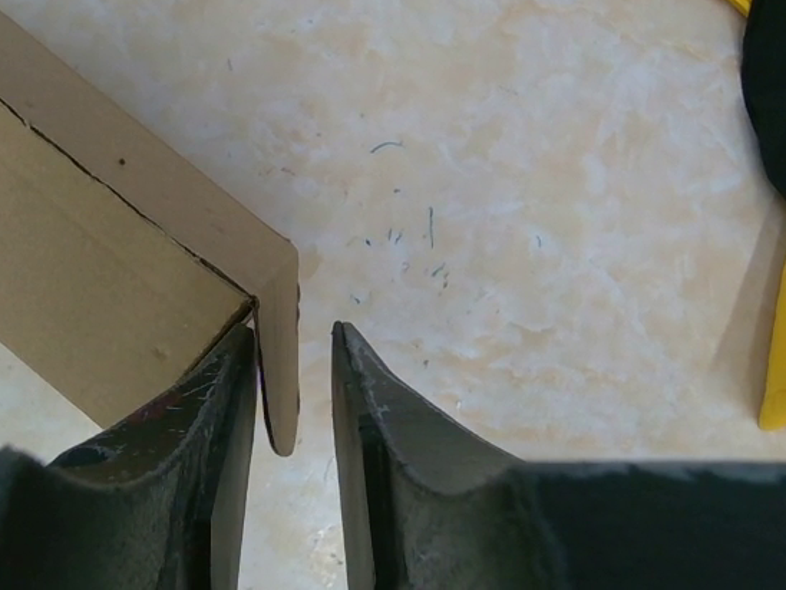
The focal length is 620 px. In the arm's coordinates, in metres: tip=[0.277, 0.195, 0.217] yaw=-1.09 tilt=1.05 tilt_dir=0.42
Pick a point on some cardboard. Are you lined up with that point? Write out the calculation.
Cardboard: pixel (83, 241)
Going straight down, the gripper lands at: (264, 351)
Offset right in the picture ≈ -0.052 m
Offset up in the picture ≈ 0.024 m
Picture right, in the arm's axes = (cos(yaw), sin(yaw)) = (cos(-1.09), sin(-1.09)) = (0.462, -0.887)
Picture up, in the arm's axes = (-sin(yaw), cos(yaw)) = (0.887, 0.462)
Move = offset right × picture right + offset up × picture up = -0.052 × (0.462, -0.887) + 0.024 × (0.887, 0.462) = (-0.003, 0.057) m
Goal = tip + move = (0.277, 0.195) + (-0.003, 0.057) = (0.274, 0.252) m
Distance to move = √((-0.003)² + 0.057²) = 0.057 m
Lined up (within 0.02 m)? 0.057 ≥ 0.02, so no
